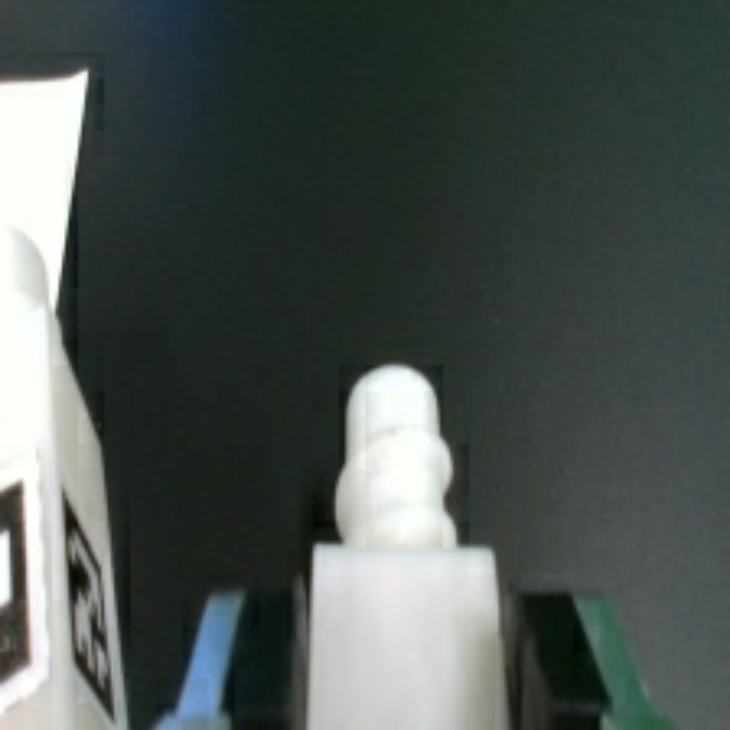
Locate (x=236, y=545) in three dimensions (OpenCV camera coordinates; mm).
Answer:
(-30, 24, 116)

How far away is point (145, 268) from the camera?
0.144 metres

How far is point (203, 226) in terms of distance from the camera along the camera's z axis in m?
0.151

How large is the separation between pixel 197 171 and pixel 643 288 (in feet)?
0.444

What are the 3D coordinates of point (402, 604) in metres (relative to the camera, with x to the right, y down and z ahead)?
(0.005, 0.020, 0.075)

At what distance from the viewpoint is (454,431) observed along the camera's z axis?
0.130 metres

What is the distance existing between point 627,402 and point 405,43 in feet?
0.344

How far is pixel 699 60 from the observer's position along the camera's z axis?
195 mm

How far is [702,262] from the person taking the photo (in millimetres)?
156

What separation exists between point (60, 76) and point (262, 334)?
0.096 meters

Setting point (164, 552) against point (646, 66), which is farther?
point (646, 66)

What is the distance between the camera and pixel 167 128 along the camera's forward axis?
166mm

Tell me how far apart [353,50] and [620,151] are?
0.308ft

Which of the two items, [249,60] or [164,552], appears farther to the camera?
[249,60]

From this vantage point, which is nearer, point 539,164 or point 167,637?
point 167,637

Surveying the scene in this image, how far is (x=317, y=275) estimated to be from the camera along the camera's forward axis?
0.480 ft

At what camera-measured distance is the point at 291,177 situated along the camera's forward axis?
161mm

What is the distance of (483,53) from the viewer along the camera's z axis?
0.622 ft

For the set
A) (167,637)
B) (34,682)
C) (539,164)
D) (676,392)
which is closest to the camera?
(34,682)

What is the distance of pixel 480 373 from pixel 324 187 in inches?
2.32

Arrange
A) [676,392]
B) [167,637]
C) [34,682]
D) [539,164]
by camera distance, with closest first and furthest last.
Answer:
1. [34,682]
2. [167,637]
3. [676,392]
4. [539,164]

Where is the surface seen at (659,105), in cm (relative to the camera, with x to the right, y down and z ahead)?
(10.3, -5.0, 18.3)

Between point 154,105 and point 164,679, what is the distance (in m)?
0.109
